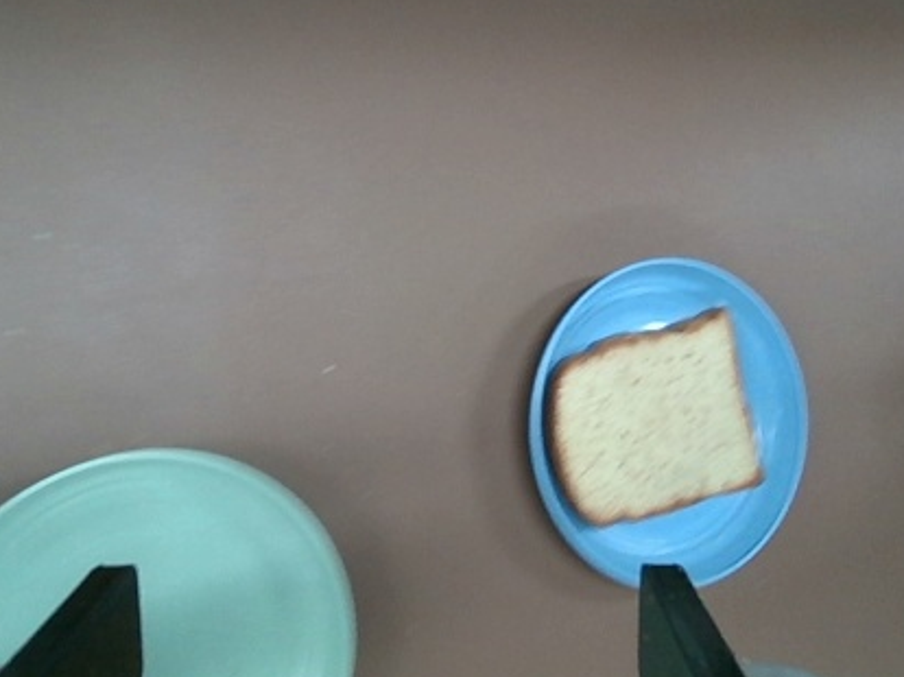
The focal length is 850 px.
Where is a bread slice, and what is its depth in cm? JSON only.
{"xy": [649, 422], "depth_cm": 51.1}
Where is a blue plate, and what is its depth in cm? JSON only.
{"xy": [712, 536], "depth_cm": 53.2}
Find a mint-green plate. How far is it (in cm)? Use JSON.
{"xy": [243, 579], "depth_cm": 42.9}
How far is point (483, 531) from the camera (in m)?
0.490
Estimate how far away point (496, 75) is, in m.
0.528
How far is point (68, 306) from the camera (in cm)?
42.3
